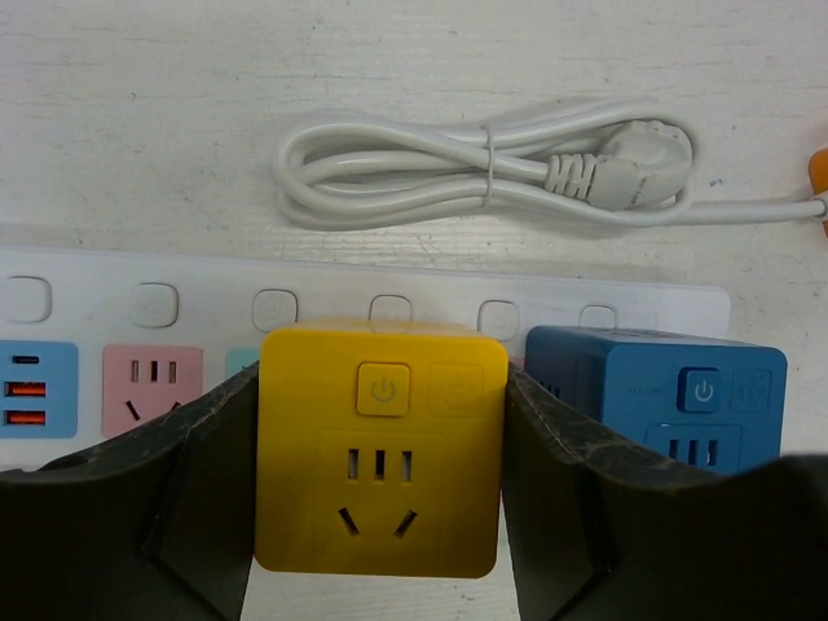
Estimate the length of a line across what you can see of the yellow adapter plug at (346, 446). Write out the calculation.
Actual size ≈ 5.7 cm
Edges: (257, 443), (499, 453)
Size in pixels = √((499 − 257)² + (453 − 443)²) = 242 px
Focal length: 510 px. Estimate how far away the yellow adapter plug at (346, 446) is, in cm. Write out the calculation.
Depth = focal length × actual size / size in pixels = 510 × 5.7 / 242 = 12.0 cm
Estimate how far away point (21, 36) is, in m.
0.194
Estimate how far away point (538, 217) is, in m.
0.227
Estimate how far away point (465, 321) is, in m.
0.187
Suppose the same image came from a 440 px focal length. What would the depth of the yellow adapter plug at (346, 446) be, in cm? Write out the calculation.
Depth = focal length × actual size / size in pixels = 440 × 5.7 / 242 = 10.4 cm
